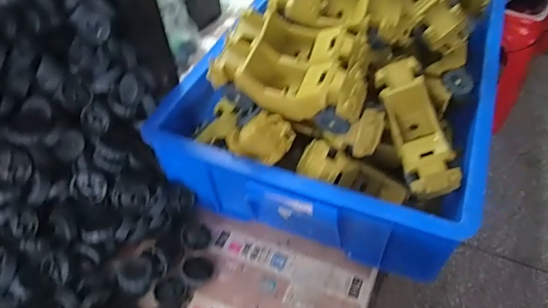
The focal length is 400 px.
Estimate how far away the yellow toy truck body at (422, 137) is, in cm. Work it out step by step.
Edges: (392, 61), (441, 196)
Real span ≈ 16.5 cm
Span in pixels = √((441 - 392)² + (196 - 61)²) = 144 px
Distance from the camera = focal length × real span / span in pixels = 400 × 16.5 / 144 = 45.8 cm
